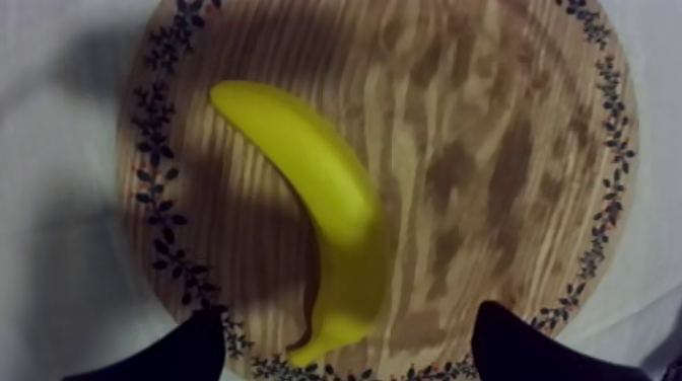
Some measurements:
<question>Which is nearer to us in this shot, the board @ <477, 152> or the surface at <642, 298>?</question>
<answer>The board @ <477, 152>.</answer>
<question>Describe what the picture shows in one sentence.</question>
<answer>A yellow banana lies on a round wooden board with a leafy painted border, set on a white cloth, with two dark gripper fingers at the bottom edge.</answer>
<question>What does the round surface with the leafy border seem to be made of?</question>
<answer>It seems to be made of wood.</answer>
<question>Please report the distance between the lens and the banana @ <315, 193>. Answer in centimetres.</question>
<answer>20.3 cm.</answer>
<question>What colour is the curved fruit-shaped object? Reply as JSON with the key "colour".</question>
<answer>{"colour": "yellow"}</answer>
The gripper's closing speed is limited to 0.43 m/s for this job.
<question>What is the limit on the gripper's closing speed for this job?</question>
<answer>The gripper's closing speed is limited to 0.43 m/s.</answer>
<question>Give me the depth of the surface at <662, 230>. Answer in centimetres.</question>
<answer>28.3 cm.</answer>
